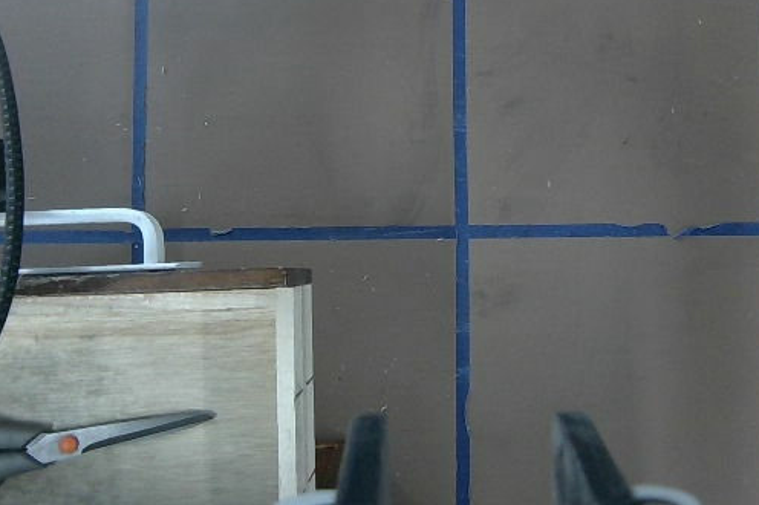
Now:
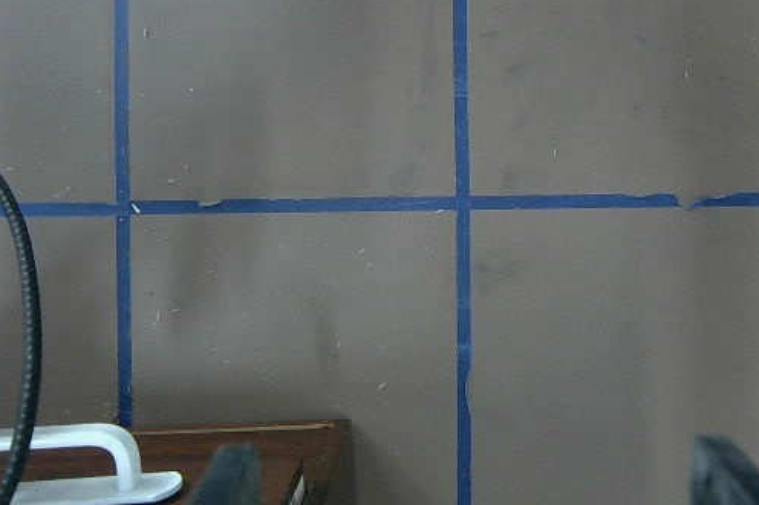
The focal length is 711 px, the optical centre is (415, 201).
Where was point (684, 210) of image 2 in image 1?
[673, 239]
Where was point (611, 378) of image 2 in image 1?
[604, 402]
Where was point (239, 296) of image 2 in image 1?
hidden
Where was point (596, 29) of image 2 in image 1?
[587, 69]
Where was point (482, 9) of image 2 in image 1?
[480, 50]
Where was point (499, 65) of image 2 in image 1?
[496, 101]
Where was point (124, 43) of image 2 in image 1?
[143, 80]
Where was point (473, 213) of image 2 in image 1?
[472, 241]
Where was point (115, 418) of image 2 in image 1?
hidden
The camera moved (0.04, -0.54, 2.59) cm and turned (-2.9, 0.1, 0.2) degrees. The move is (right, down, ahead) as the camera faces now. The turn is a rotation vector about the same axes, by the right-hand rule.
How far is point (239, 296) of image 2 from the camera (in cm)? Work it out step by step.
Match in image 1: hidden, so can't triangulate
Estimated depth ≈ 51.2 cm
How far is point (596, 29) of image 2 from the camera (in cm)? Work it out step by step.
Match in image 1: (587, 69)
Lens distortion: small
Corrected for the turn = (587, 69) rotated by (2.9, -0.1, -0.2) degrees = (587, 31)
Disparity in x = 587 − 596 = -9 px, too small to triangulate
Estimated depth ≈ 50.6 cm
